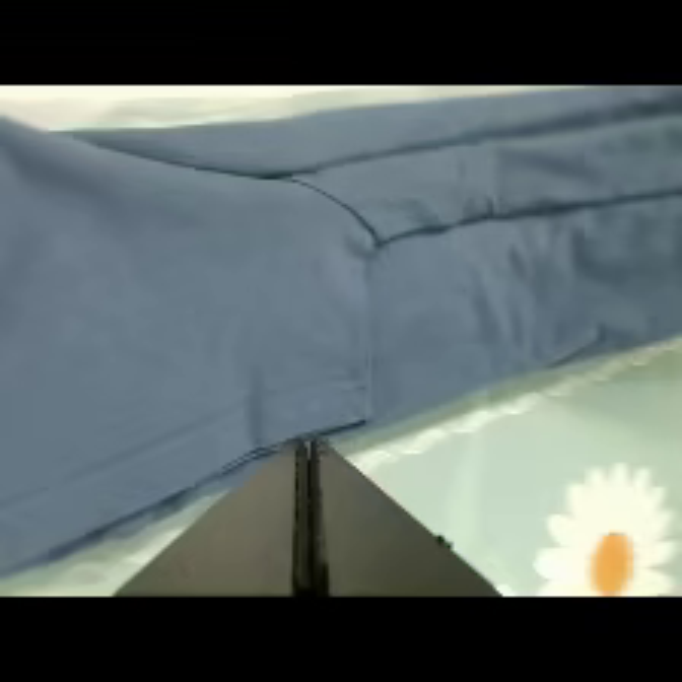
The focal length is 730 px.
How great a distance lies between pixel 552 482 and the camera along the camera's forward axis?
1.326 feet

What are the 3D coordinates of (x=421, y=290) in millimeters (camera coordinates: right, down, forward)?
(51, -31, 361)

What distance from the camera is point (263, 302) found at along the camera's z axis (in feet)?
1.04

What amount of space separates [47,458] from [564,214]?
0.983 ft

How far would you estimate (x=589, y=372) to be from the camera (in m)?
0.42

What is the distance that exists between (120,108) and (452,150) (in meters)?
0.17

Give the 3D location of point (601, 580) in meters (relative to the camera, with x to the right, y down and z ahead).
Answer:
(0.164, 0.131, 0.422)

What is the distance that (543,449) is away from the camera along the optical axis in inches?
15.80

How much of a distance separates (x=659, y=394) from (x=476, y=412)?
0.484ft

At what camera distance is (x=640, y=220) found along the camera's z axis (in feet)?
1.45

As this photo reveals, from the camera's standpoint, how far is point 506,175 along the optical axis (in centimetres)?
38.7

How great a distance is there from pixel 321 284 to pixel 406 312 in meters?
0.05

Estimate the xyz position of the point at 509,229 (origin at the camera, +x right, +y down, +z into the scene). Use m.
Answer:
(0.102, -0.066, 0.390)

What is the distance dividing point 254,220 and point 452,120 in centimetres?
12.4

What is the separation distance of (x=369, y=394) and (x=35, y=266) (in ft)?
0.52

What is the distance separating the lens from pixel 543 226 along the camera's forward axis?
1.319 feet

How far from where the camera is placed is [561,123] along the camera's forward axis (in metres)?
0.41

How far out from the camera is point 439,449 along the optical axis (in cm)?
36.6

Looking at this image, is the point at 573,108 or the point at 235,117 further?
the point at 573,108

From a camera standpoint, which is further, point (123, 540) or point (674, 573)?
point (674, 573)

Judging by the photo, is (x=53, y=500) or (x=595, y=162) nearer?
(x=53, y=500)
